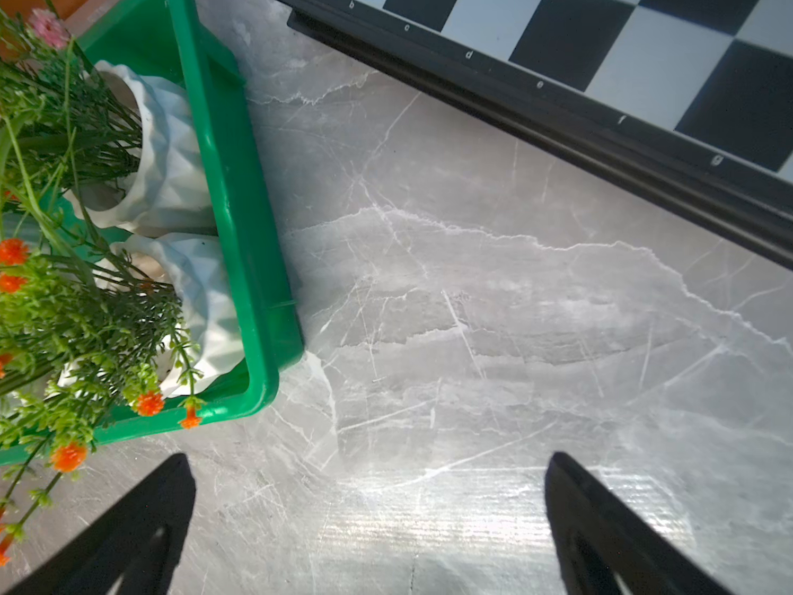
> Up-down offset from the TCP line to the black-and-grey chessboard at pixel (733, 54), per the wrist camera? Round it. Say it as you would aloud.
Ten centimetres up
> Up-down offset from the TCP line to the ribbed white pot at pixel (164, 204), per the wrist camera? Round it. Say it as you would aloud.
Three centimetres up
> Which way must you shift to be aligned with the ribbed white pot at pixel (164, 204): left or right?
Left
> What's the sideways correction so the jaws line up with the black-and-grey chessboard at pixel (733, 54)? Round it. Say it as you would aloud.
Fourteen centimetres right
> The black-and-grey chessboard at pixel (733, 54): still ahead of the fingertips after they advance 20 centimetres in the direction they face? (yes/no)
No
> The ribbed white pot at pixel (164, 204) is how far from the camera? Round it. Say it as you would aloud.
Twenty centimetres
